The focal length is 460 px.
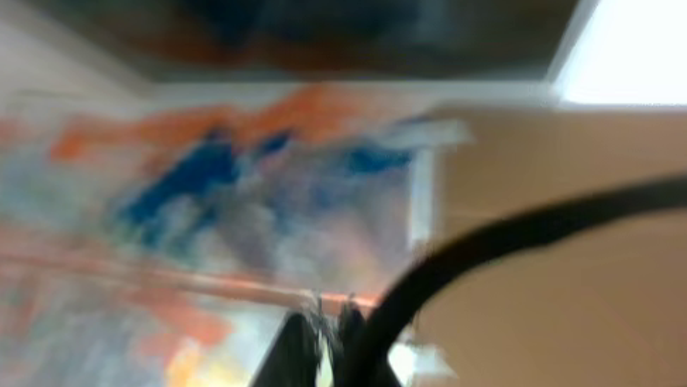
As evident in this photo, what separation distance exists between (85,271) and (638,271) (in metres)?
1.157

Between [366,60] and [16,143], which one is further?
[16,143]

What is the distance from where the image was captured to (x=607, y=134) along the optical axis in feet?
2.847

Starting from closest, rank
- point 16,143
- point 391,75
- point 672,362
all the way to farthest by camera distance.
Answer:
point 672,362 → point 391,75 → point 16,143

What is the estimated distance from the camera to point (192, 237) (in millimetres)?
996

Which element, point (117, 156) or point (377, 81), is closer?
point (377, 81)

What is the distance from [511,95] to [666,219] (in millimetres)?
346

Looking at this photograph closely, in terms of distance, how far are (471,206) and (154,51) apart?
30.24 inches

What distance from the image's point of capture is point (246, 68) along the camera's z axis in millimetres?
1018

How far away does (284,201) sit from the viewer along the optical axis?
0.958 meters

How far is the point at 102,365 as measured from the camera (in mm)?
1009

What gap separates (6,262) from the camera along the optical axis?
1135mm

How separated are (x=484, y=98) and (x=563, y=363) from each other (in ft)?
1.668

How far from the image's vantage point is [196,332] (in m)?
0.958

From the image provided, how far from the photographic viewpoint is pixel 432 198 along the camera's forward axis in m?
0.912

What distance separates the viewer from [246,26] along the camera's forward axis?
0.860m

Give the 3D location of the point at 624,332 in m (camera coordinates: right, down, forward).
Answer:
(0.479, 0.237, 0.813)

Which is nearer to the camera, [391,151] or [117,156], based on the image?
[391,151]

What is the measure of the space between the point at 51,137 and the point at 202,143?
0.485 metres

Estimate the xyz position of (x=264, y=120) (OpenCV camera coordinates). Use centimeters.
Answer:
(-17.6, -16.1, 100.3)

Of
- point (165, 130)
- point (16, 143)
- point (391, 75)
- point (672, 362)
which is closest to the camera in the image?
point (672, 362)

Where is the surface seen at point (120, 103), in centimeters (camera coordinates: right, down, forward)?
(-57.7, -23.2, 114.3)

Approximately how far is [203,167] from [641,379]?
92.0 centimetres
